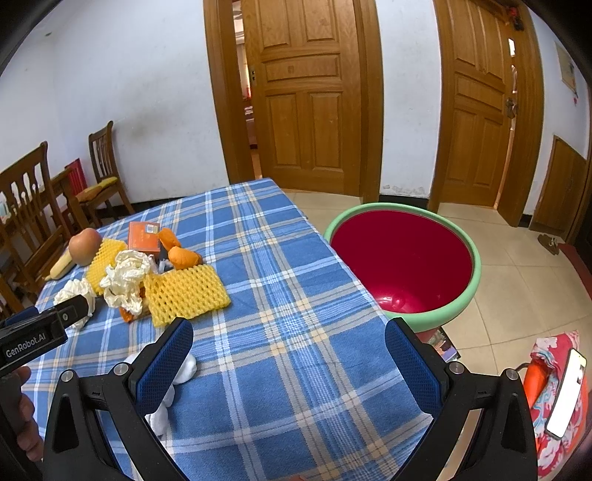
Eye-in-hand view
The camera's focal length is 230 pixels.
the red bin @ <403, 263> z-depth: 17 inches
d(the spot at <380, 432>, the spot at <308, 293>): 6 inches
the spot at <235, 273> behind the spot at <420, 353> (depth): 7 inches
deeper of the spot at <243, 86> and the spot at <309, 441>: the spot at <243, 86>
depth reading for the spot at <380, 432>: 5 inches
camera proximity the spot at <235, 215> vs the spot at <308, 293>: the spot at <308, 293>
